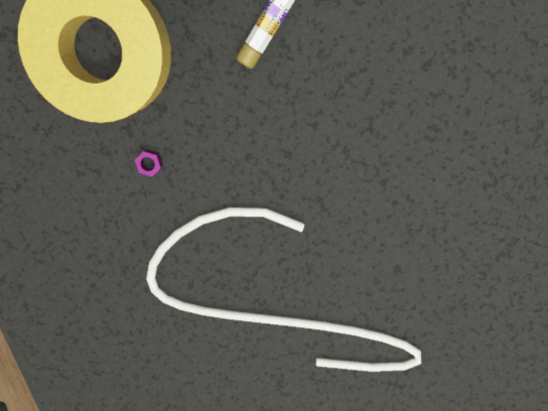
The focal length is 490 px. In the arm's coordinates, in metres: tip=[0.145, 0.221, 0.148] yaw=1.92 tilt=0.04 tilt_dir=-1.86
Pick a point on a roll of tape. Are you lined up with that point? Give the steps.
Roll of tape: at (59, 60)
Spot straight below the gripper: (292, 148)
Offset right in the picture ≈ -0.116 m
Offset up in the picture ≈ 0.049 m
Picture right, in the arm's axes = (cos(yaw), sin(yaw)) = (cos(1.92), sin(1.92)) = (-0.342, 0.940)
Picture up, in the arm's axes = (-sin(yaw), cos(yaw)) = (-0.940, -0.342)
Move = offset right · picture right + offset up · picture up = -0.116 · (-0.342, 0.940) + 0.049 · (-0.940, -0.342) = (-0.006, -0.126) m
New position = tip + move = (0.145, 0.221) + (-0.006, -0.126) = (0.139, 0.095) m
Length of the move = √((-0.006)² + (-0.126)²) = 0.126 m
Lined up (within 0.02 m)? 0.126 ≥ 0.02, so no
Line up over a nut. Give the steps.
Nut: at (143, 167)
Spot straight below the gripper: (292, 148)
Offset right in the picture ≈ -0.086 m
Offset up in the picture ≈ -0.010 m
Picture right, in the arm's axes = (cos(yaw), sin(yaw)) = (cos(1.92), sin(1.92)) = (-0.342, 0.940)
Picture up, in the arm's axes = (-sin(yaw), cos(yaw)) = (-0.940, -0.342)
Move = offset right · picture right + offset up · picture up = -0.086 · (-0.342, 0.940) + (-0.010) · (-0.940, -0.342) = (0.039, -0.077) m
New position = tip + move = (0.145, 0.221) + (0.039, -0.077) = (0.184, 0.144) m
Length of the move = √(0.039² + (-0.077)²) = 0.086 m
Lined up before the move (within 0.02 m)? 0.086 ≥ 0.02, so no
